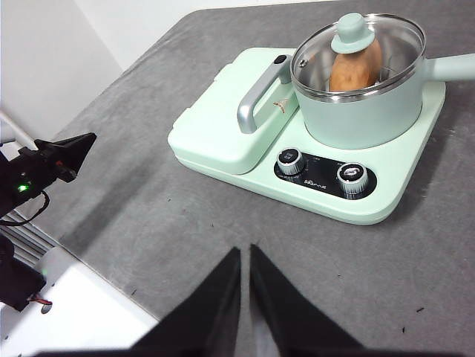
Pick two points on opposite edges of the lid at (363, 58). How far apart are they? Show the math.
True size ≈ 14.9 cm
Edge pixels: (292, 58), (419, 58)
Size in pixels = 419 - 292 = 127 px
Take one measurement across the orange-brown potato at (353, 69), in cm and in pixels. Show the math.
True size ≈ 6.9 cm
Edge pixels: (329, 80), (381, 58)
Size in pixels = √((381 - 329)² + (80 - 58)²) = 56 px
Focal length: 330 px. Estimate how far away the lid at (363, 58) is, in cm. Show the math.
Depth = focal length × true size / size in pixels = 330 × 14.9 / 127 = 38.7 cm
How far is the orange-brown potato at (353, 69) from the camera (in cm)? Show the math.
Depth = focal length × true size / size in pixels = 330 × 6.9 / 56 = 40.7 cm
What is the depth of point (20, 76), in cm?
132.7
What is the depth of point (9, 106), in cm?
132.9
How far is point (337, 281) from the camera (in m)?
0.388
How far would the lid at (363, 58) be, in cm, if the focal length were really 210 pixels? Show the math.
Depth = focal length × true size / size in pixels = 210 × 14.9 / 127 = 24.6 cm
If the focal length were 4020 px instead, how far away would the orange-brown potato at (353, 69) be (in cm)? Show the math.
Depth = focal length × true size / size in pixels = 4020 × 6.9 / 56 = 495.3 cm
